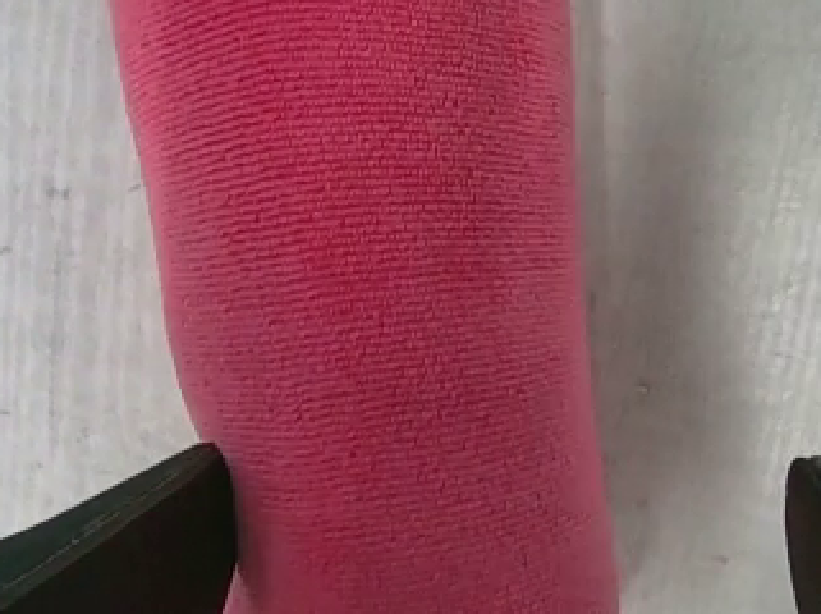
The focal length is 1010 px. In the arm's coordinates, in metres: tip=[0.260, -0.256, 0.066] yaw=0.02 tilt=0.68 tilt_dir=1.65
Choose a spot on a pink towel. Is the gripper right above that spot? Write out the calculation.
Pink towel: pixel (349, 85)
Where the gripper would land: (510, 475)
Gap right in the picture ≈ -0.020 m
Gap up in the picture ≈ 0.055 m
Picture right, in the arm's axes = (cos(yaw), sin(yaw)) = (cos(0.02), sin(0.02)) = (1.000, 0.020)
Picture up, in the arm's axes = (-sin(yaw), cos(yaw)) = (-0.020, 1.000)
Move = gap right × picture right + gap up × picture up = -0.020 × (1.000, 0.020) + 0.055 × (-0.020, 1.000) = (-0.021, 0.055) m
Goal = tip + move = (0.260, -0.256) + (-0.021, 0.055) = (0.239, -0.201) m
Length of the move = √((-0.021)² + 0.055²) = 0.059 m
Lined up (within 0.02 m)? 0.059 ≥ 0.02, so no
